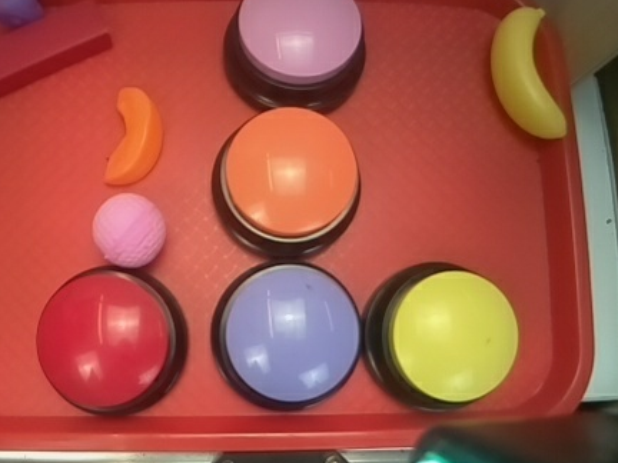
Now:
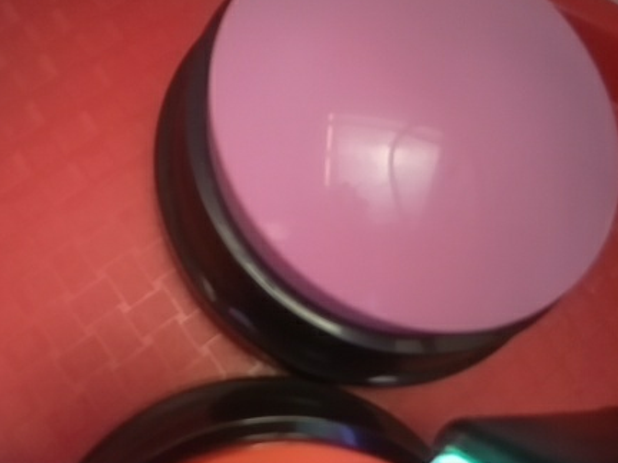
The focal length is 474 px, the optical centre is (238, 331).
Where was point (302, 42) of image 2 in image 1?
[265, 15]
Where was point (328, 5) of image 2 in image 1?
[270, 4]
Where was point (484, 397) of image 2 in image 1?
[356, 126]
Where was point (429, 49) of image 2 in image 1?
[300, 10]
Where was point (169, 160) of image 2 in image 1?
[232, 60]
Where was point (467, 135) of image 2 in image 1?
[313, 29]
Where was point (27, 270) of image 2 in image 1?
[190, 108]
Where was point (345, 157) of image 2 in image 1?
[281, 41]
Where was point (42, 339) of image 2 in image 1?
[199, 128]
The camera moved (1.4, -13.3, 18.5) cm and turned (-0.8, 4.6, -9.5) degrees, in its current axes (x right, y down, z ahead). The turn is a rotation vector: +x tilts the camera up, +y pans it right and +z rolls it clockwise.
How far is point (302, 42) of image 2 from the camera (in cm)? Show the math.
Same point in image 1: (265, 15)
Lens distortion: too large to triangulate
Depth by eye ≈ 6.7 cm
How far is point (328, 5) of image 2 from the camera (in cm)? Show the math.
Same point in image 1: (270, 4)
Lens distortion: too large to triangulate
Depth by eye ≈ 6.7 cm
